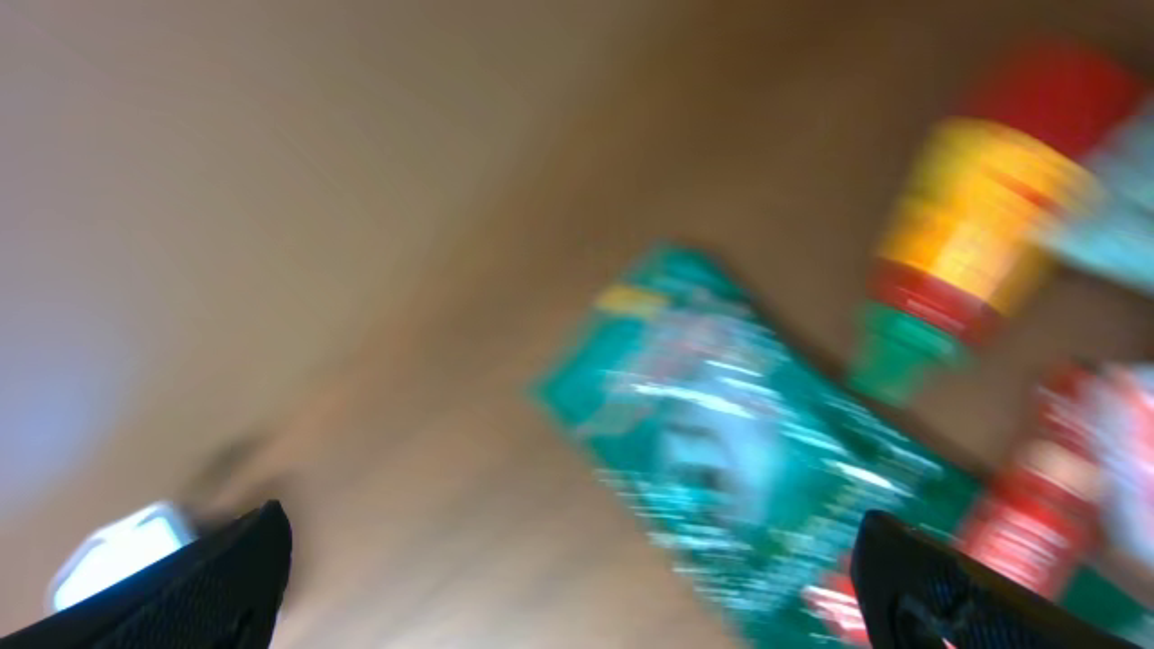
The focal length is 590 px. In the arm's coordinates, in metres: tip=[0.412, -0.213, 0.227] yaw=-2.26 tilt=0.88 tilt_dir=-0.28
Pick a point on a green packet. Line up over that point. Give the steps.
Green packet: at (747, 458)
Where the gripper would land: (774, 539)
Gap right in the image ≈ -0.009 m
Gap up in the image ≈ 0.041 m
Image right, in the arm's axes = (cos(yaw), sin(yaw)) = (cos(-2.26), sin(-2.26)) = (-0.636, -0.772)
Image up, in the arm's axes = (-sin(yaw), cos(yaw)) = (0.772, -0.636)
Move = gap right × image right + gap up × image up = -0.009 × (-0.636, -0.772) + 0.041 × (0.772, -0.636) = (0.037, -0.019) m
Goal = tip + move = (0.412, -0.213) + (0.037, -0.019) = (0.449, -0.232) m
Length of the move = √(0.037² + (-0.019)²) = 0.042 m
Lined up before moving (within 0.02 m)? 0.042 ≥ 0.02, so no
